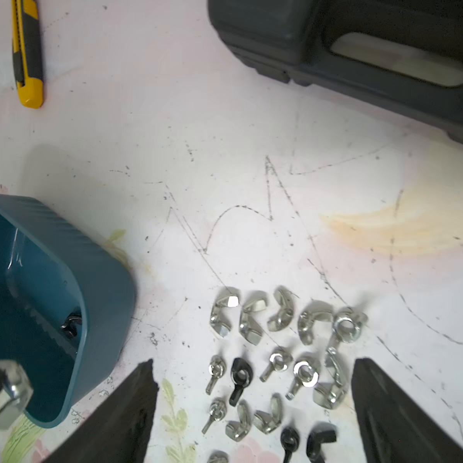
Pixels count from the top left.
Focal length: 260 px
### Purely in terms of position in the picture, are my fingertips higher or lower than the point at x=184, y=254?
lower

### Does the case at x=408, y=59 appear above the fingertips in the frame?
yes

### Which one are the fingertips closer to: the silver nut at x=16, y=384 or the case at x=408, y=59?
the silver nut

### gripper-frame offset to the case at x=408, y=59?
10.1 cm right, then 10.3 cm up, then 13.8 cm forward

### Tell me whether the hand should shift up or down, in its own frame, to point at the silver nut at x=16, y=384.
down

